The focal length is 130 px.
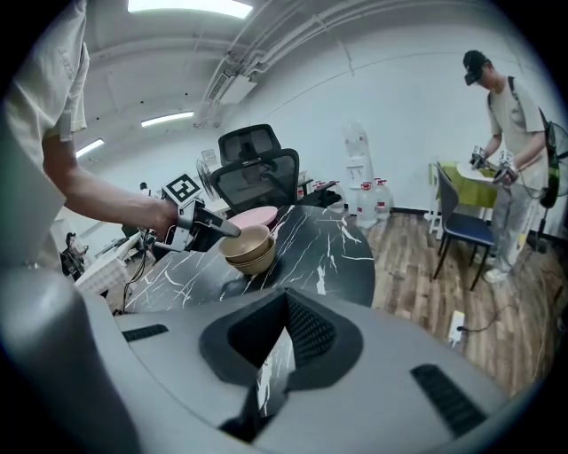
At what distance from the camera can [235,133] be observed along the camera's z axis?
0.550 metres

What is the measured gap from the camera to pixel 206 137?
364.6 centimetres

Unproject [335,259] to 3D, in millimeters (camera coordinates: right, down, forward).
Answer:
(104, 70, 262)

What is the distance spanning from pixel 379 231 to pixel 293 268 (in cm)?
159.8

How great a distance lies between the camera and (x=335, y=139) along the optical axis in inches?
70.90

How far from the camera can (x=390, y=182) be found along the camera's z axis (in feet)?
5.012

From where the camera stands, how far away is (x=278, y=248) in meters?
0.354

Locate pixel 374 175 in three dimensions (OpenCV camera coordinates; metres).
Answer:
(1.273, -0.714, 1.643)

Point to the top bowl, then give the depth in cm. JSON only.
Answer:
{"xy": [245, 239], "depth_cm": 32.7}

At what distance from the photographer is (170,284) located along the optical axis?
30.5 cm

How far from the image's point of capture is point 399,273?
0.866 m

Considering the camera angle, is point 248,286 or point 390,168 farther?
point 390,168

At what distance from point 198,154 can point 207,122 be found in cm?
110.8

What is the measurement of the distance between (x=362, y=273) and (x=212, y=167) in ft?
16.684

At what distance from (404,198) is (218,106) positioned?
492.5 cm

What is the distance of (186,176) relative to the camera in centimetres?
23.9

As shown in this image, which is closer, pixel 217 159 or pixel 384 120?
pixel 384 120

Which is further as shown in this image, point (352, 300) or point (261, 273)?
point (261, 273)
